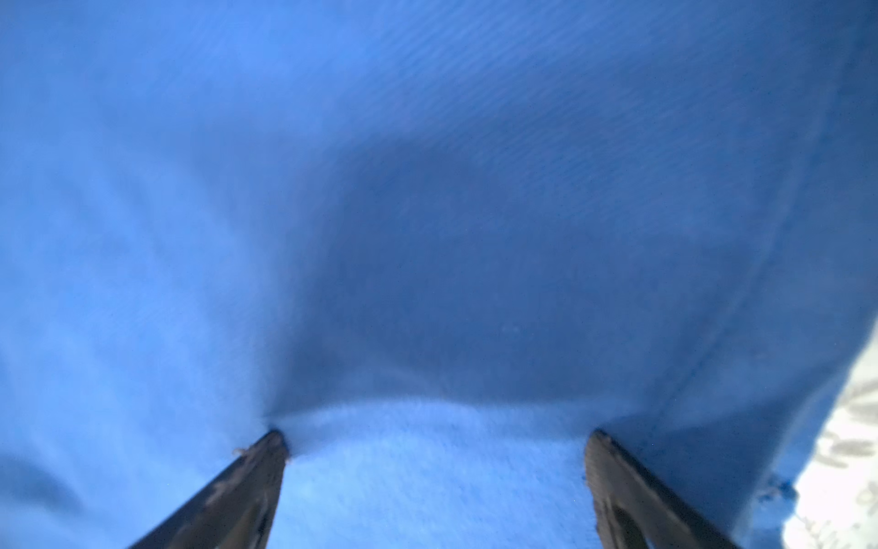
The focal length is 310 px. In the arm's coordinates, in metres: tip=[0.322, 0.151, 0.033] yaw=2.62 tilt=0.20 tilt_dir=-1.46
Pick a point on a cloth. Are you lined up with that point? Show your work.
Cloth: at (312, 189)
Spot straight below the gripper: (439, 426)
Gap right in the image ~ -0.031 m
Gap up in the image ~ 0.072 m
Image right, in the arm's axes = (cos(yaw), sin(yaw)) = (cos(2.62), sin(2.62)) = (-0.867, 0.498)
Image up, in the arm's axes = (-sin(yaw), cos(yaw)) = (-0.498, -0.867)
Move = gap right * image right + gap up * image up = -0.031 * (-0.867, 0.498) + 0.072 * (-0.498, -0.867) = (-0.009, -0.078) m
New position = tip + move = (0.322, 0.151) + (-0.009, -0.078) = (0.313, 0.073) m
Distance to move = sqrt((-0.009)**2 + (-0.078)**2) = 0.079 m
Lined up (within 0.02 m)? 0.079 >= 0.02, so no
